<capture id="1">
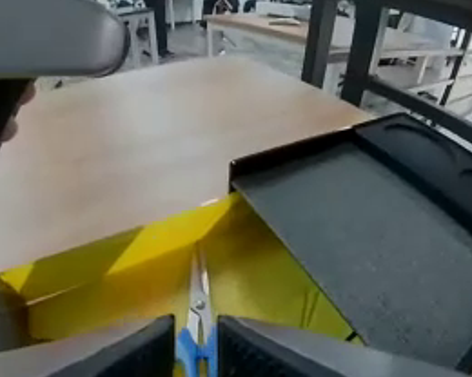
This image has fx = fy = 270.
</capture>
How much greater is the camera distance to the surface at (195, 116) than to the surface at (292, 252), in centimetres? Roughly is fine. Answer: 27 cm.
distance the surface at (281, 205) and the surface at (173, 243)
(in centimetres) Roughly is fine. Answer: 10 cm.
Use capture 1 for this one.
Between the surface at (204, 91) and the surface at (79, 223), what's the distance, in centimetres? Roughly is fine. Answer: 37 cm.
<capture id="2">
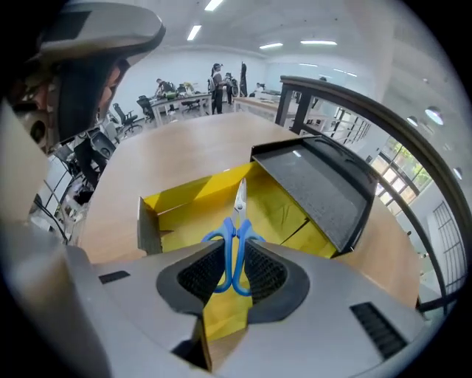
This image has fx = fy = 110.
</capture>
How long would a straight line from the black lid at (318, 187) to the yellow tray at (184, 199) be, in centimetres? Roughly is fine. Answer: 22 cm.
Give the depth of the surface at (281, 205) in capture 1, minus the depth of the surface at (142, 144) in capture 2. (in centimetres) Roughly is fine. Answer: -15 cm.
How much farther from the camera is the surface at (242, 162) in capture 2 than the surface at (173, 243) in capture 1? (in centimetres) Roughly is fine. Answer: 6 cm.
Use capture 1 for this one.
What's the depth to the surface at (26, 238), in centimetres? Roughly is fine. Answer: 23 cm.
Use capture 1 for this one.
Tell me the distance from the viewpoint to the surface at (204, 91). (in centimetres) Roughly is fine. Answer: 52 cm.
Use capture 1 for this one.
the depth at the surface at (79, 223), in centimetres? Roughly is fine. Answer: 25 cm.
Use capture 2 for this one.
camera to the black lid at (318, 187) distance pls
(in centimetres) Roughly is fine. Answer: 15 cm.
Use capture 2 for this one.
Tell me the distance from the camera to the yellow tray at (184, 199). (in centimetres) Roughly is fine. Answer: 18 cm.
